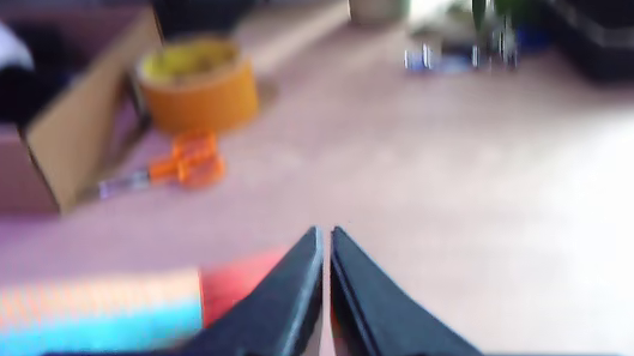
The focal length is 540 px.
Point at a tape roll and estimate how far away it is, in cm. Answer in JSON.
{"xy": [195, 84], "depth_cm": 39.3}
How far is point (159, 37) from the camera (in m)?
0.500
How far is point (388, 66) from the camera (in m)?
0.496
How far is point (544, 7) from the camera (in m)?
0.481
